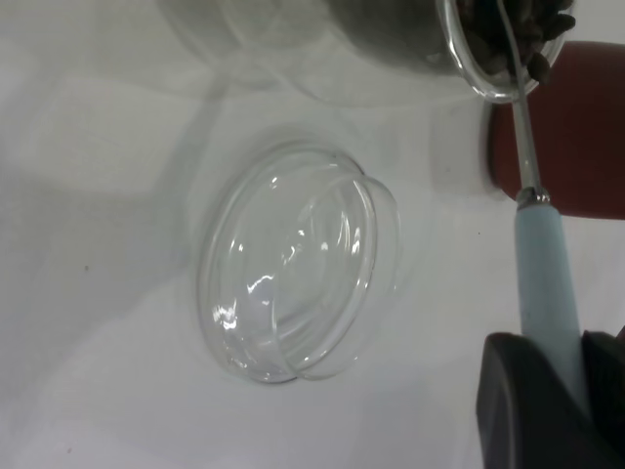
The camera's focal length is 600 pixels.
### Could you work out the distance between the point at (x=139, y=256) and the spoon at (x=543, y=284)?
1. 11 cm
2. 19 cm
1

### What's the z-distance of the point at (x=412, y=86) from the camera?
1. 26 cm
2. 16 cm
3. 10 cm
1

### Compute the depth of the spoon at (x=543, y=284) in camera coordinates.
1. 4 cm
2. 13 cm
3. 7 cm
2

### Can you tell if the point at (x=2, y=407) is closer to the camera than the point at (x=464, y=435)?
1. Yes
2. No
1

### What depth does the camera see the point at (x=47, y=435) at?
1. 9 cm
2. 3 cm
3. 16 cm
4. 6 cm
3

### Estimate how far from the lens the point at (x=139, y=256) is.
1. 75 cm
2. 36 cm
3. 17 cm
3

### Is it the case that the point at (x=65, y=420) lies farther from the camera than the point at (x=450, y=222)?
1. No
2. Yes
1

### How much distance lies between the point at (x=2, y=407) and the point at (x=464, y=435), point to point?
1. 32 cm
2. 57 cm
1

